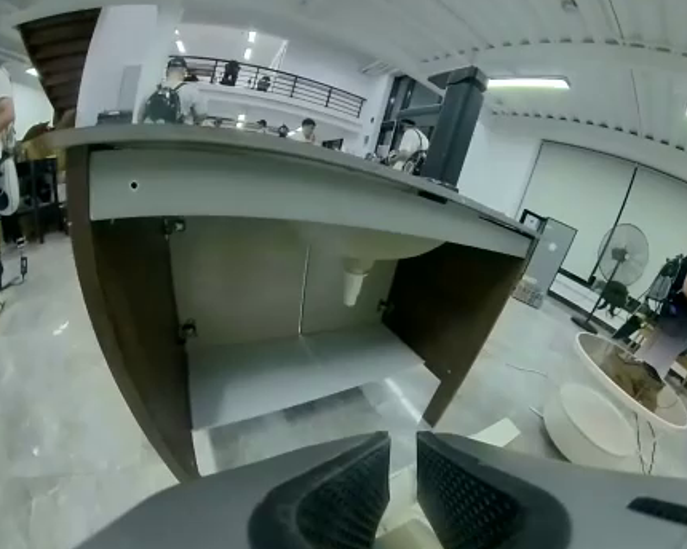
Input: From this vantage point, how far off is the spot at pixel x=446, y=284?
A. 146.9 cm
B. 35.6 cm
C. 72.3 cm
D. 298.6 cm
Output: C
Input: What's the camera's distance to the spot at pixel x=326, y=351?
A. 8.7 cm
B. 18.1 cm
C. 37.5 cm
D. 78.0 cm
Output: D
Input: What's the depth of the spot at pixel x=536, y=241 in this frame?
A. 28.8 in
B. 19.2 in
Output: B
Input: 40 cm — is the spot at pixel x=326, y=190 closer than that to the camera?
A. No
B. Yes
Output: B
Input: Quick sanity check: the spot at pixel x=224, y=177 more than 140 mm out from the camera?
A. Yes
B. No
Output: A
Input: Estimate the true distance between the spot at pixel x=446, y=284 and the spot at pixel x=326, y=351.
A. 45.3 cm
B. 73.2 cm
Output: A
